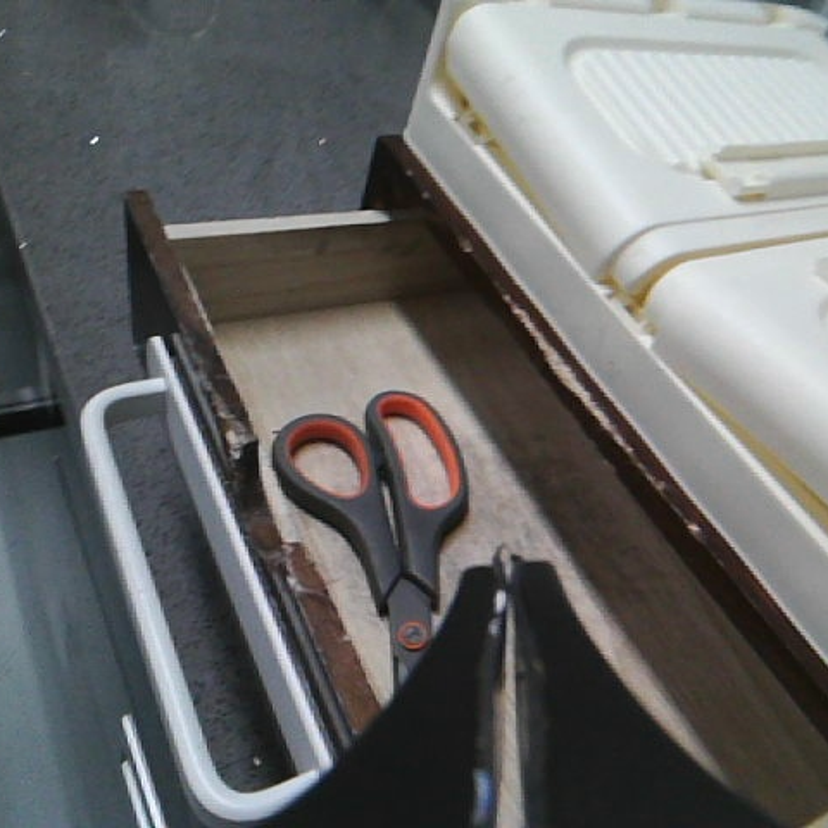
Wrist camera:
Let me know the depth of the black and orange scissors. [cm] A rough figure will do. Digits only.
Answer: 33
